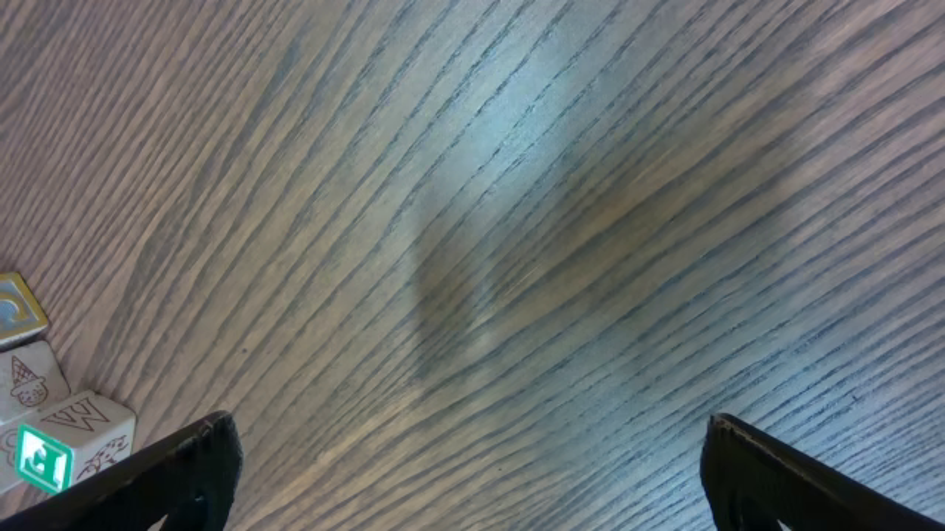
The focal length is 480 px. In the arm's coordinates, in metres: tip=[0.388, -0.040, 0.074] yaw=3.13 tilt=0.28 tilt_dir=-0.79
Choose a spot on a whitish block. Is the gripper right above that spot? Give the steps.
Whitish block: pixel (34, 388)
Going straight down, the gripper lands at: (515, 307)
Gap right in the image ≈ -0.227 m
Gap up in the image ≈ -0.057 m
Image right, in the arm's axes = (cos(yaw), sin(yaw)) = (cos(3.13), sin(3.13)) = (-1.000, 0.012)
Image up, in the arm's axes = (-sin(yaw), cos(yaw)) = (-0.012, -1.000)
Move = gap right · image right + gap up · image up = -0.227 · (-1.000, 0.012) + (-0.057) · (-0.012, -1.000) = (0.228, 0.054) m
New position = tip + move = (0.388, -0.040) + (0.228, 0.054) = (0.616, 0.014) m
Length of the move = √(0.228² + 0.054²) = 0.234 m
Lined up (within 0.02 m)? 0.234 ≥ 0.02, so no
